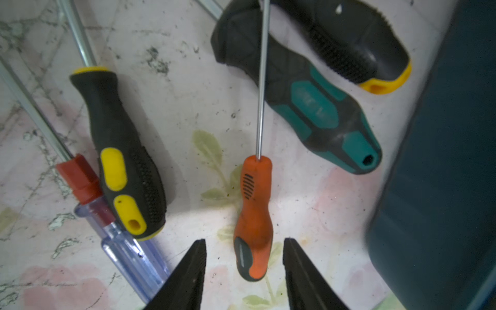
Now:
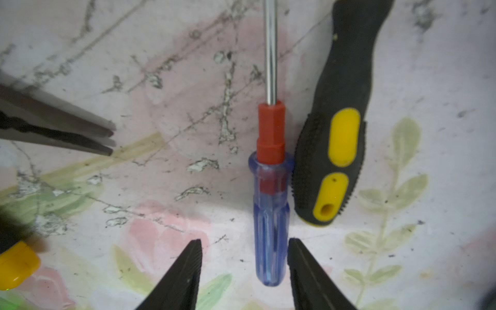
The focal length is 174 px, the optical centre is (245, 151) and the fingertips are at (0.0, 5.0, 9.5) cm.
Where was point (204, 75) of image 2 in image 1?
[23, 152]
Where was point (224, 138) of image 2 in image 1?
[66, 193]
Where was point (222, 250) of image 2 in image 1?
[121, 288]
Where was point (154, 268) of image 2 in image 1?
out of view
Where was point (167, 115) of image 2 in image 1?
[8, 191]
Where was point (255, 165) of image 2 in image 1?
[77, 209]
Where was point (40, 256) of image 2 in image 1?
out of view
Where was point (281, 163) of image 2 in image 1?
[97, 198]
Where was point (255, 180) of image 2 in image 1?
[89, 220]
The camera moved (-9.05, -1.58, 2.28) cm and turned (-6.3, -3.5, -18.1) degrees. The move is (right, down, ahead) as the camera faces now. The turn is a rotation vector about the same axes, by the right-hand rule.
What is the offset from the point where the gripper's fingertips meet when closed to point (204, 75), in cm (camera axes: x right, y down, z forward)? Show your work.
Match in image 1: (23, 152)
Lens distortion: small
With the camera's turn undone = (23, 152) rotated by (6.3, 3.5, 18.1) degrees = (56, 69)
Shift in x = 56 - 204 = -148 px
Pixels from centre = 56 - 245 = -189 px
Depth = (focal length * move right - pixels from centre * move ahead) / shift = (174 * (-9.05) - (-189) * 2.28) / (-148) = (-1574.7 - (-430.92)) / (-148) = -1143.78 / (-148) = 7.7 cm
Right of the camera ≈ -1.8 cm
Down from the camera ≈ -3.2 cm
From the fingertips = (right, down, depth) - fingertips = (-1.8, -3.2, 7.7) - (0.0, 5.0, 9.5) = (-1.8, -8.2, -1.8) cm
Between the fingers? no
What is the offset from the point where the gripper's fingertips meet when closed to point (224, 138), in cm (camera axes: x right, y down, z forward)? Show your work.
Match in image 1: (66, 193)
Lens distortion: small
With the camera's turn undone = (66, 193) rotated by (6.3, 3.5, 18.1) degrees = (86, 120)
Shift in x = 86 - 224 = -138 px
Pixels from centre = 86 - 245 = -159 px
Depth = (focal length * move right - pixels from centre * move ahead) / shift = (174 * (-9.05) - (-159) * 2.28) / (-138) = (-1574.7 - (-362.52)) / (-138) = -1212.18 / (-138) = 8.8 cm
Right of the camera = (x - centre x) * depth / focal length = (224 - 245) * 8.8 / 174 = -1.1 cm
Down from the camera = (y - centre y) * depth / focal length = (138 - 151) * 8.8 / 174 = -0.7 cm
From the fingertips = (right, down, depth) - fingertips = (-1.1, -0.7, 8.8) - (0.0, 5.0, 9.5) = (-1.1, -5.7, -0.7) cm
Between the fingers? no
